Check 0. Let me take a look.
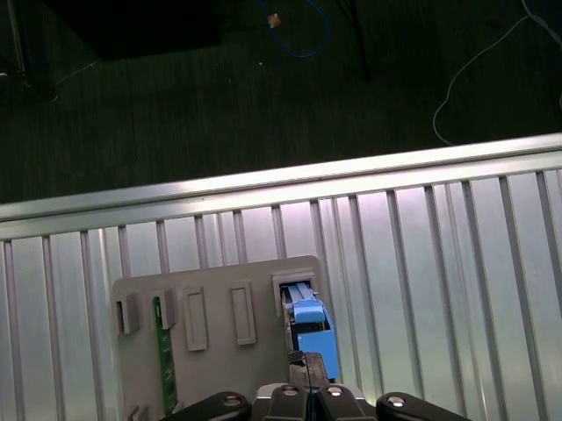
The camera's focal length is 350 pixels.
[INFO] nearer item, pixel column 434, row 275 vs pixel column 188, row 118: pixel column 434, row 275
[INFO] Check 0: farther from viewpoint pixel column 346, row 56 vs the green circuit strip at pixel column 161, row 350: pixel column 346, row 56
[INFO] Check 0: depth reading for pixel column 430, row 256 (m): 0.354
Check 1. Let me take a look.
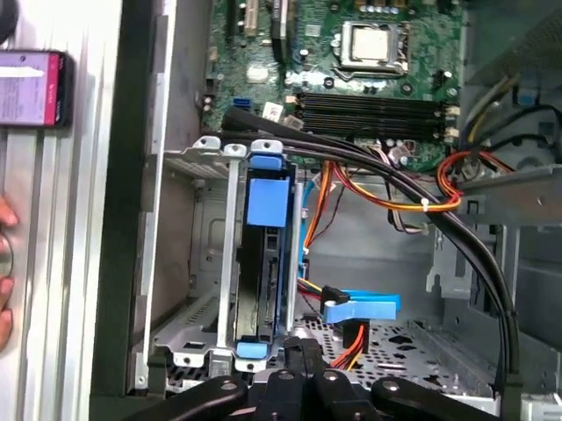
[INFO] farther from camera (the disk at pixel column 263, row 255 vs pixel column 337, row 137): pixel column 337, row 137
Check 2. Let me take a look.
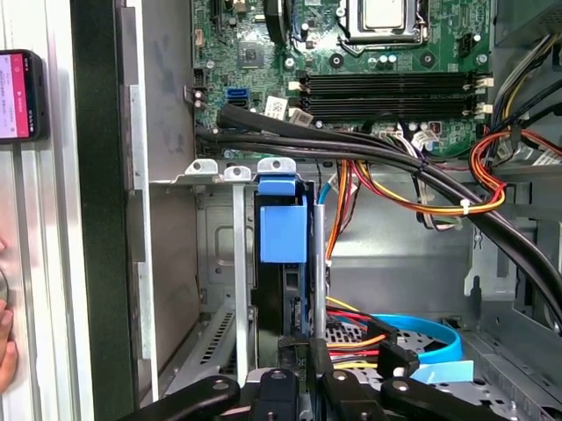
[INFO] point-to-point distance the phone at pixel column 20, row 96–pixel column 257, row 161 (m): 0.221
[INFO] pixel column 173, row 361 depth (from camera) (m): 0.222
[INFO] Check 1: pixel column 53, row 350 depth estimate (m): 0.360
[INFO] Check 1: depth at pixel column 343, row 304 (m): 0.153
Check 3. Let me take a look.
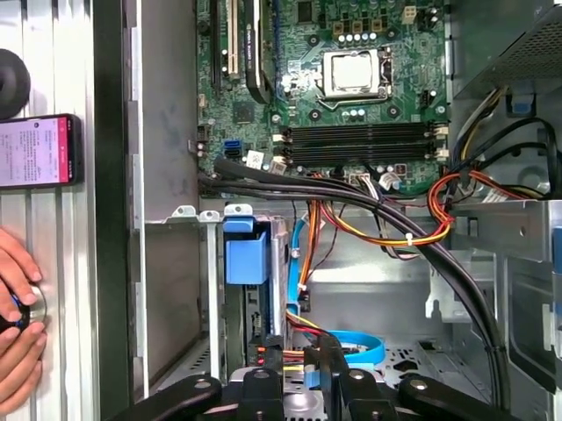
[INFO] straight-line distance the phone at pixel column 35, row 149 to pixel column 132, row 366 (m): 0.313
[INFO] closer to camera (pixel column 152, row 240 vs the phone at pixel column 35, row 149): pixel column 152, row 240
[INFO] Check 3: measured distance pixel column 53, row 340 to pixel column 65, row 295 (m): 0.056
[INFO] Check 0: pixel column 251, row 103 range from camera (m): 1.180
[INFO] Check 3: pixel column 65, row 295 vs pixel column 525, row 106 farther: pixel column 65, row 295
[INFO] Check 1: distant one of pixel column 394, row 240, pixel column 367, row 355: pixel column 394, row 240
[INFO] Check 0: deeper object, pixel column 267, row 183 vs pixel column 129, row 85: pixel column 129, row 85
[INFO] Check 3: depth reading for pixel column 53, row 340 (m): 0.400
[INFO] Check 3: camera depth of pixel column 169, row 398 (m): 0.096
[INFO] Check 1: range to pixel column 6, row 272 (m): 0.362
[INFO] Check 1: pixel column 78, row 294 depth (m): 0.361
